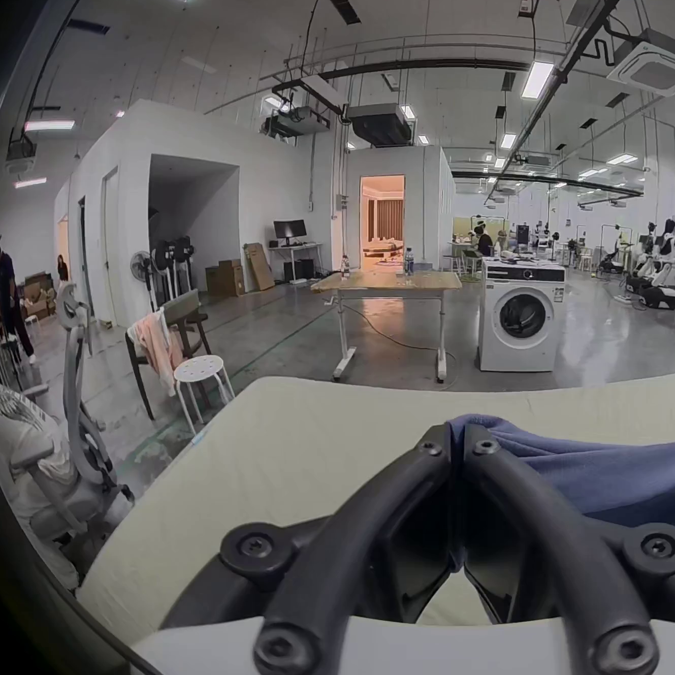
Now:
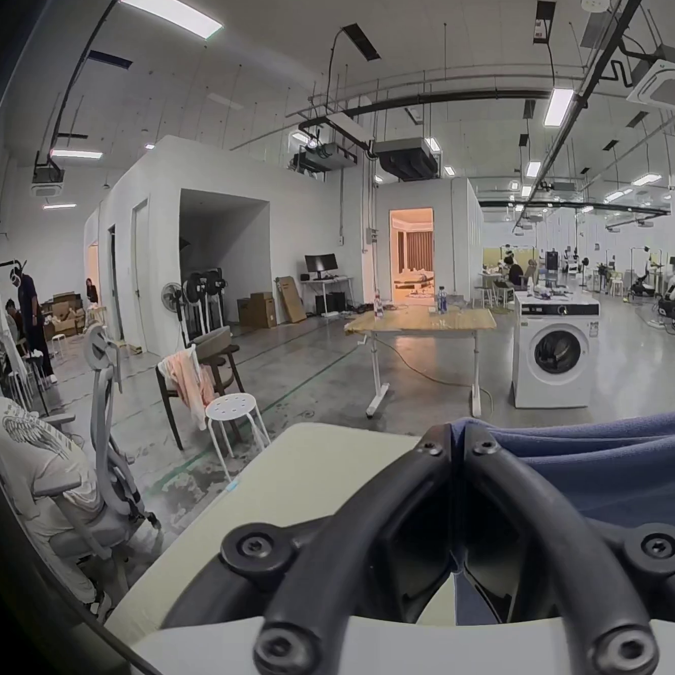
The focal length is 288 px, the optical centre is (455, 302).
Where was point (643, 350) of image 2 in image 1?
[610, 324]
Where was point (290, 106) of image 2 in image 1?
[265, 69]
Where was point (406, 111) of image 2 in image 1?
[382, 76]
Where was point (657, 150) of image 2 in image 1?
[635, 131]
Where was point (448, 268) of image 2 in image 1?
[417, 237]
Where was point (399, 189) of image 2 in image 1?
[372, 156]
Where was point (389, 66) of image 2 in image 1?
[369, 31]
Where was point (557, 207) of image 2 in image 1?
[531, 181]
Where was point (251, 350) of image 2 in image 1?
[219, 318]
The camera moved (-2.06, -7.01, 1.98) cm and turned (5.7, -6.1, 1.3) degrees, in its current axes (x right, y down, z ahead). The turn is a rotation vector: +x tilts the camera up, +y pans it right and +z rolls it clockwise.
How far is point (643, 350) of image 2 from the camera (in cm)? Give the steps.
Same point in image 1: (610, 324)
Lens distortion: too large to triangulate
Depth by eye ≈ 329.1 cm
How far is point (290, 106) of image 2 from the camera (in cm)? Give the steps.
Same point in image 1: (265, 69)
Lens distortion: too large to triangulate
Depth by eye ≈ 526.7 cm
